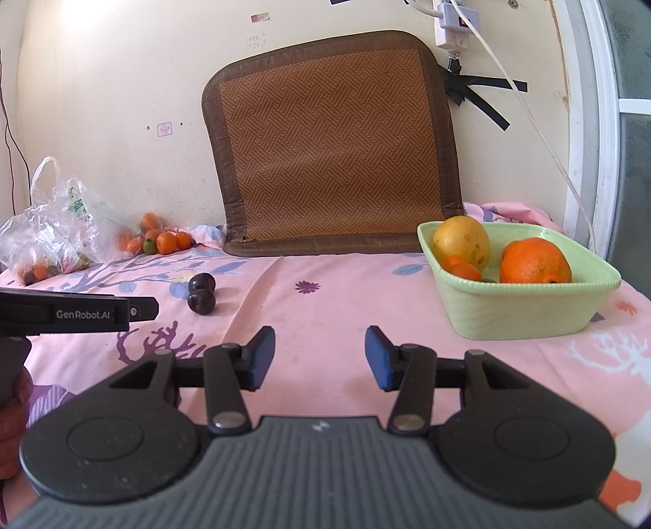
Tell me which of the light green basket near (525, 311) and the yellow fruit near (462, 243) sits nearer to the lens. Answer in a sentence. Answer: Weighing the light green basket near (525, 311) against the yellow fruit near (462, 243) for camera distance, the nearer is the light green basket.
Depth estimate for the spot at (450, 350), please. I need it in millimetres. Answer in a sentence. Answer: Looking through the camera, the spot at (450, 350) is about 195 millimetres away.
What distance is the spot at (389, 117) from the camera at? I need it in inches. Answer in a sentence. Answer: In this image, the depth of the spot at (389, 117) is roughly 16.3 inches.
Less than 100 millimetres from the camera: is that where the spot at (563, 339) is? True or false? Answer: False
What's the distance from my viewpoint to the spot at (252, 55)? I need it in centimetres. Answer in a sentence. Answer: In camera coordinates, the spot at (252, 55) has a depth of 41.1 centimetres.
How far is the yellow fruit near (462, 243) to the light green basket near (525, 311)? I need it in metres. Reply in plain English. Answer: Straight-line distance, the yellow fruit near (462, 243) to the light green basket near (525, 311): 0.103 metres.
